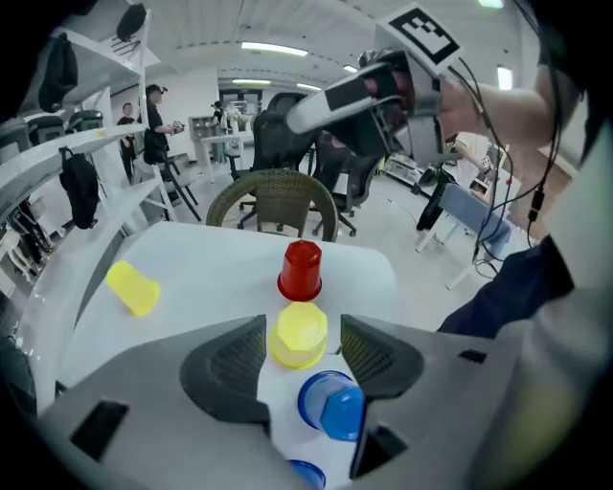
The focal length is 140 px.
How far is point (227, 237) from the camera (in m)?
0.293
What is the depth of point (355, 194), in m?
1.071
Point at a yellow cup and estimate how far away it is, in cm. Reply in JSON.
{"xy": [299, 336], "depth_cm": 11.5}
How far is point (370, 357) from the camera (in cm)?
7.2
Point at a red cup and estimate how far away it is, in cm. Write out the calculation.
Position in the image: (299, 281)
Edge pixels: (282, 270), (319, 270)
Size in the image = 319 - 282 = 37 px
Real size ~ 4.9 cm
Distance from the camera = focal length * real size / size in the image = 140 * 4.9 / 37 = 18.5 cm
